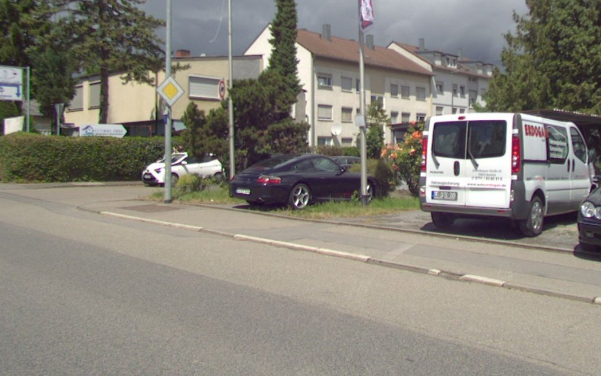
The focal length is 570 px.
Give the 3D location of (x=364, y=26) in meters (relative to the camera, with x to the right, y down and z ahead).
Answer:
(1.46, -3.59, 12.77)

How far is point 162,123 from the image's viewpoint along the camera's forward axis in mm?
34502

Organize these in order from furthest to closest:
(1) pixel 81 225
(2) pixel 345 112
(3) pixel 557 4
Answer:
1. (2) pixel 345 112
2. (3) pixel 557 4
3. (1) pixel 81 225

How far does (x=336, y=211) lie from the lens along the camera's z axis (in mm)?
12346

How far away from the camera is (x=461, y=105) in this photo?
63.5m

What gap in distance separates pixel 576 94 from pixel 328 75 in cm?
2545

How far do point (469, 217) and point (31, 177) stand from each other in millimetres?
19526

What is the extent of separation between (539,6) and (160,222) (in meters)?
25.1

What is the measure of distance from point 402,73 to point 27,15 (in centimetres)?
3469

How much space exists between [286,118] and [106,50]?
13.0 metres

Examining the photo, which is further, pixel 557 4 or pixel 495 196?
pixel 557 4

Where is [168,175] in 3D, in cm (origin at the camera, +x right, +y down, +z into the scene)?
(-541, -56, 2439)

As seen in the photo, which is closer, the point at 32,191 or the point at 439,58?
the point at 32,191

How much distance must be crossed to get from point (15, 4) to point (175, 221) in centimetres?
2582

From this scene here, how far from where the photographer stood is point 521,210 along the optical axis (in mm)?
8545

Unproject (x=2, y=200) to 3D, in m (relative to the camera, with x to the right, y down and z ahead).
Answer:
(-8.62, 0.31, 17.61)

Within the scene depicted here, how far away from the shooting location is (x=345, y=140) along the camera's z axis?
50.4m

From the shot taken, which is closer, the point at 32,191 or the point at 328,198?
the point at 328,198

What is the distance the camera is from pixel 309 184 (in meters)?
13.5

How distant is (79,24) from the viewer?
87.9ft

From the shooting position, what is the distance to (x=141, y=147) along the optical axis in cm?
2685

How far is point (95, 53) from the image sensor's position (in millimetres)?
26587

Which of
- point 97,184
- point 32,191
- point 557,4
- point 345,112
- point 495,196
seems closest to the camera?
point 495,196
